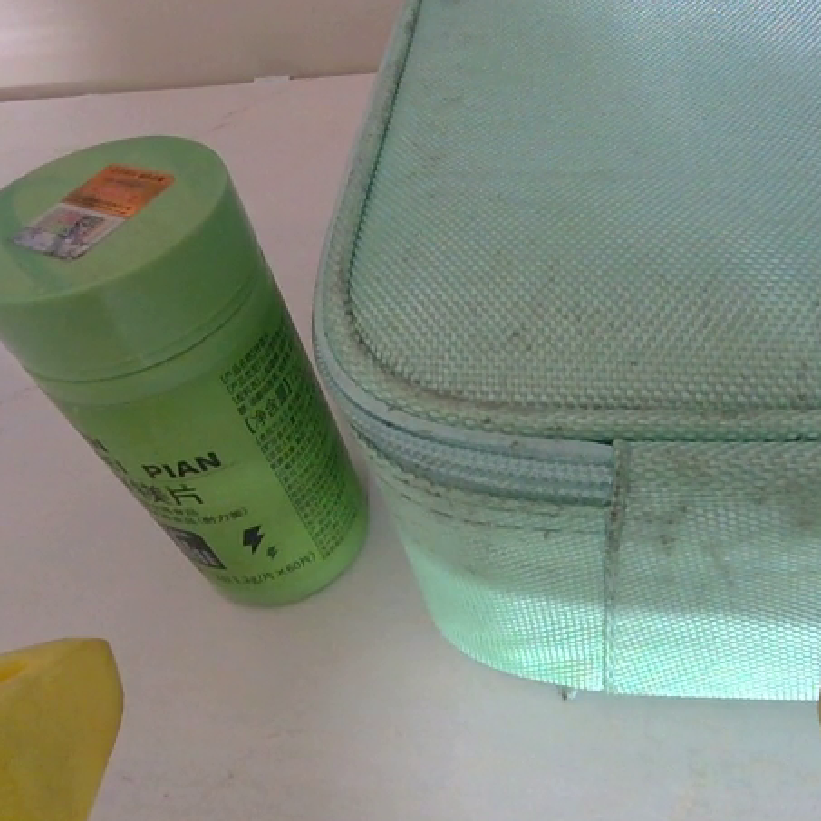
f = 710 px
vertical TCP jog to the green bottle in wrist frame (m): up 0.025
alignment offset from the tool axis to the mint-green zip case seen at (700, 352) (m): right 0.033, then up 0.035
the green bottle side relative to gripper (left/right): left
